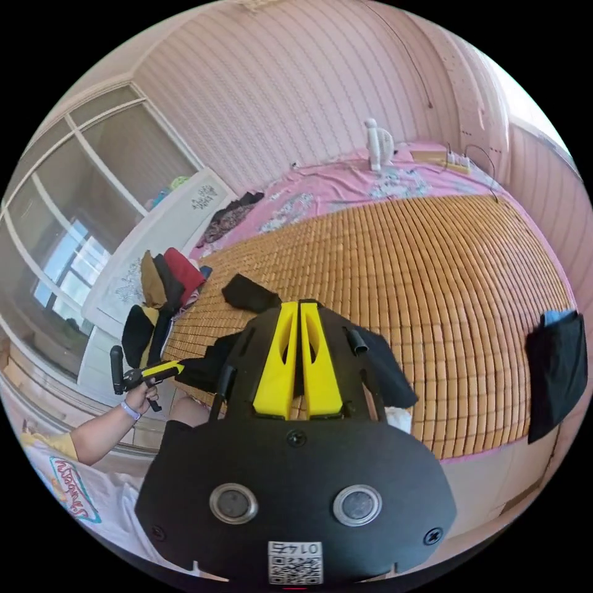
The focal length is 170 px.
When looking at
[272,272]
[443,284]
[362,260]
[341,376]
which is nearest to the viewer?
[341,376]

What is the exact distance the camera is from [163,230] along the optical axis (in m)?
1.04

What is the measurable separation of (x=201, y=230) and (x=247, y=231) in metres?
0.71

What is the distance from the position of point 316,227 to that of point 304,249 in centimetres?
13.3

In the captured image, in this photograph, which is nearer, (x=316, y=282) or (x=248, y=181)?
(x=316, y=282)

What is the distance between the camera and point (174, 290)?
69.0cm

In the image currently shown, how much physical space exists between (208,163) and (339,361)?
2143 mm

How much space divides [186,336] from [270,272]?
18.88 inches

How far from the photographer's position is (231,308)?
0.62 meters

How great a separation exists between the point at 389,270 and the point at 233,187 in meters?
1.87

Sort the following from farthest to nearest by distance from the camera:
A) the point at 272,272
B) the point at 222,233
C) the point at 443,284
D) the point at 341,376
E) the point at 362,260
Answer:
the point at 222,233 > the point at 272,272 > the point at 362,260 > the point at 443,284 > the point at 341,376

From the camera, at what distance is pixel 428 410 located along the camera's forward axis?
224 mm

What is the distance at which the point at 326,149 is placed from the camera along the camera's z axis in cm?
117.4

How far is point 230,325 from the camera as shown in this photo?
57.3 cm

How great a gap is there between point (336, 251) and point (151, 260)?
0.87 m

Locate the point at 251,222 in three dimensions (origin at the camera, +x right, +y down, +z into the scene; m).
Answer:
(-0.299, -0.508, 1.005)

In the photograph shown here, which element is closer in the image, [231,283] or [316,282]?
[316,282]

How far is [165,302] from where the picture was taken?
67.4 centimetres

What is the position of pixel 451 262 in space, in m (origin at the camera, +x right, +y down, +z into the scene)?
(0.402, -0.107, 0.339)

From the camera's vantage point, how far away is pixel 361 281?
437 millimetres

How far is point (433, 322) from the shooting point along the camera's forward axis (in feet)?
0.98

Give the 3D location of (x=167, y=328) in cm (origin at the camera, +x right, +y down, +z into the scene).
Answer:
(-69.2, 13.5, 75.5)

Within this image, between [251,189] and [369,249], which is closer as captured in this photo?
[369,249]
